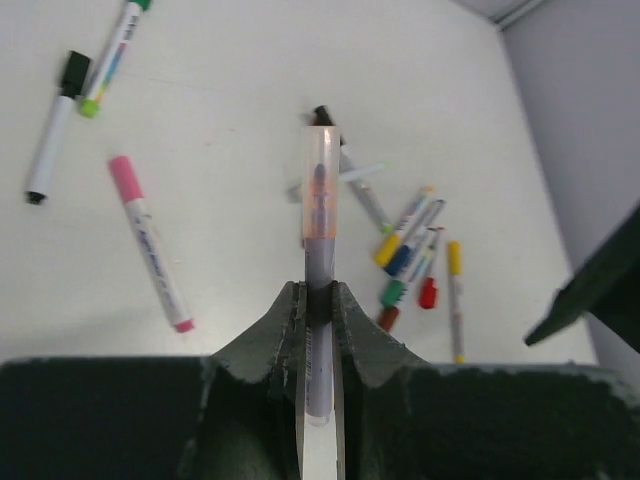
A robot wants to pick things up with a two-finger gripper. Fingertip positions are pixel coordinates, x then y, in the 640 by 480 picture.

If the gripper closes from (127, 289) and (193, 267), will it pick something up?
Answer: Yes

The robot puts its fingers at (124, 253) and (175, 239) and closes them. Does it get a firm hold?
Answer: Yes

